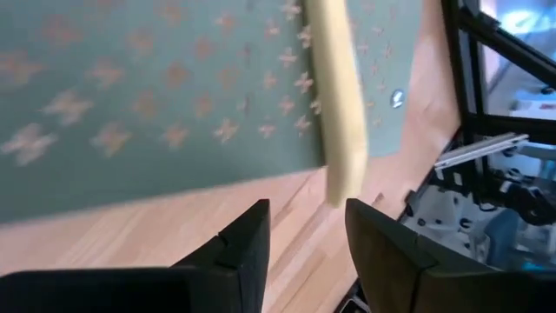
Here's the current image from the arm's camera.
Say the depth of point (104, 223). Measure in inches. Point (104, 223) sits about 8.3 inches away.
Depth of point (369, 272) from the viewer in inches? It's about 3.3 inches away.
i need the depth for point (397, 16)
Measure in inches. Roughly 4.7 inches from the viewpoint.
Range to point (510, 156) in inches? Looks like 139.6 inches.
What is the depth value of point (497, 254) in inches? The camera is 86.3 inches from point (497, 254).
